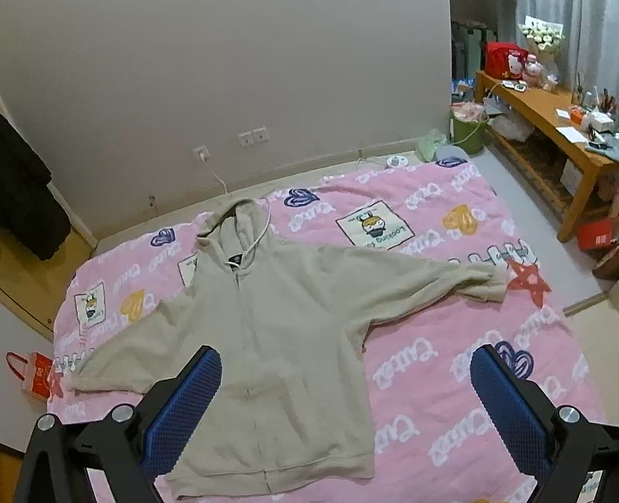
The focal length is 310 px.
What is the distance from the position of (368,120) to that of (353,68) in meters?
0.367

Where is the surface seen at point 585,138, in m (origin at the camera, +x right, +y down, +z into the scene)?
(1.250, -0.544, 0.924)

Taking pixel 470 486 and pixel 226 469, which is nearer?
pixel 470 486

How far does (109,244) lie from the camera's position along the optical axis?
2.117m

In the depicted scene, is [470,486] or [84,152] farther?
[84,152]

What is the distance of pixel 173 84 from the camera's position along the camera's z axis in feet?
4.748

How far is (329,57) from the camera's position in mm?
1449

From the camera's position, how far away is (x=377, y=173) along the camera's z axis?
105.9 centimetres

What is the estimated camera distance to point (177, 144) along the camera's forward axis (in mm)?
1753

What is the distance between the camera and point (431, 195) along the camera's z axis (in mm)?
943

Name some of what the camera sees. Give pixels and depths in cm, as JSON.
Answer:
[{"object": "wooden bench", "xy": [541, 106], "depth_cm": 115.8}]

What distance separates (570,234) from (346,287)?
1.260 m

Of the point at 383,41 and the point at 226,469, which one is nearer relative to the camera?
the point at 226,469

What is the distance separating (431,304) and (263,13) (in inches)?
60.47

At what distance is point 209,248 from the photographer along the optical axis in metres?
1.017

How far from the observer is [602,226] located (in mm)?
974

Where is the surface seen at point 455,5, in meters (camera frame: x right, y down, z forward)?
(1.160, -2.113, 1.775)

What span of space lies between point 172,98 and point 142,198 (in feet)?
2.712
